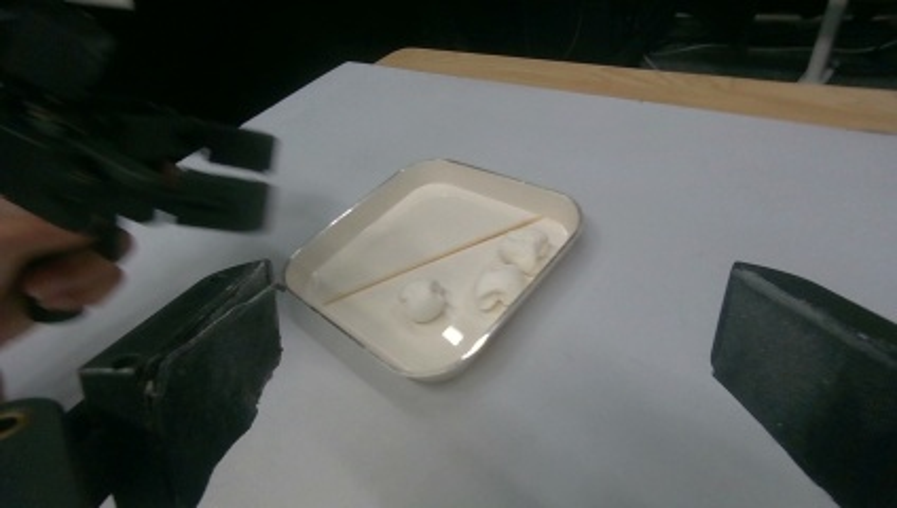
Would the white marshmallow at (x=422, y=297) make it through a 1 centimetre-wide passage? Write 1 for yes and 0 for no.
0
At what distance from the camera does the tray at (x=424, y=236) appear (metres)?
about 0.31 metres
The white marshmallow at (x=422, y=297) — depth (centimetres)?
about 25 centimetres
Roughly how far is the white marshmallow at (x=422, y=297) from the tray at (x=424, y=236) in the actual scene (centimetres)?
about 7 centimetres
